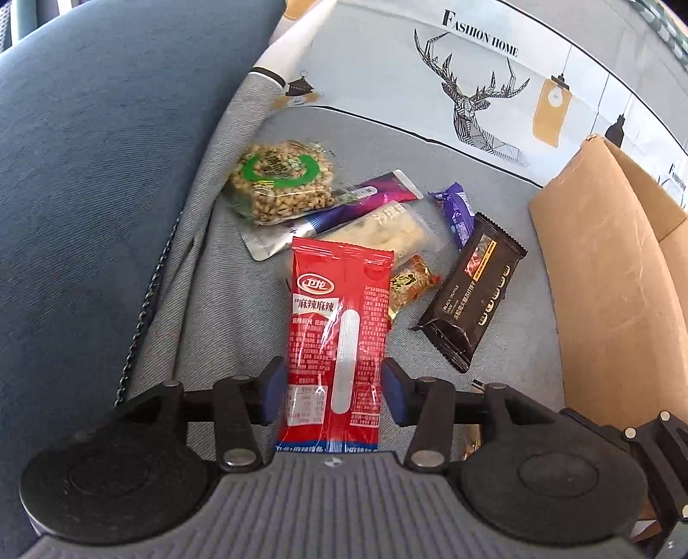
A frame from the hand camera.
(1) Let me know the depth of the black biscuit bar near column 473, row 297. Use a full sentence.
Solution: The z-distance from the camera to the black biscuit bar near column 473, row 297 is 0.218 metres.
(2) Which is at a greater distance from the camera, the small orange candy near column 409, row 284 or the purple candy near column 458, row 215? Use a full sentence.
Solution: Of the small orange candy near column 409, row 284 and the purple candy near column 458, row 215, the one sitting further away is the purple candy.
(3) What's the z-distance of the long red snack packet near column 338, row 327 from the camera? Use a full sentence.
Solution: The distance from the camera to the long red snack packet near column 338, row 327 is 0.180 metres.
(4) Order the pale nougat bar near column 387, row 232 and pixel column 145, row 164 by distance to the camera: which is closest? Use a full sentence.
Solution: Looking at the pale nougat bar near column 387, row 232 and pixel column 145, row 164, the camera sits closer to pixel column 145, row 164.
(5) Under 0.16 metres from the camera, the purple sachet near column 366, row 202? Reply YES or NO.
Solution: NO
